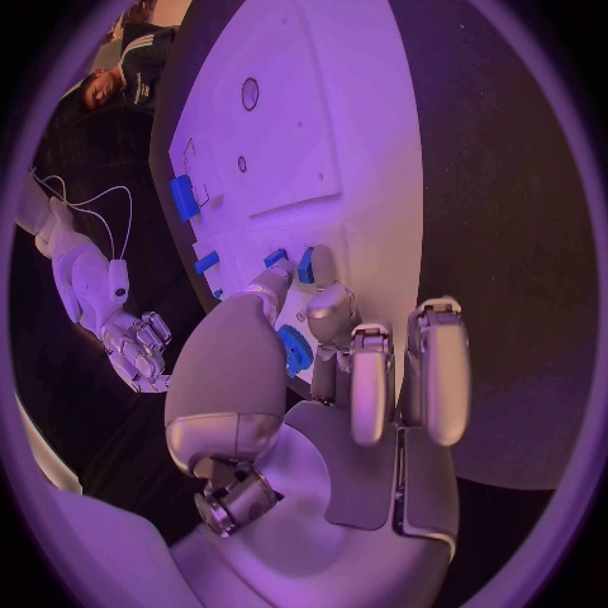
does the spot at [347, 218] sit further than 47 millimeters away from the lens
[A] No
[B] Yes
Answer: B
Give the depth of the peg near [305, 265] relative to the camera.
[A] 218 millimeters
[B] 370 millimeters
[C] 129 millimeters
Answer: C
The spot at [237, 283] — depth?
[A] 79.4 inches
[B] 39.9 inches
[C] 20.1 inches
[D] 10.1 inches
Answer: D
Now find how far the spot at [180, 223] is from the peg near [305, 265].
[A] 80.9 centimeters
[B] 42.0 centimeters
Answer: B
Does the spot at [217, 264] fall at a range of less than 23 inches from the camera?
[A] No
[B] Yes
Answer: B
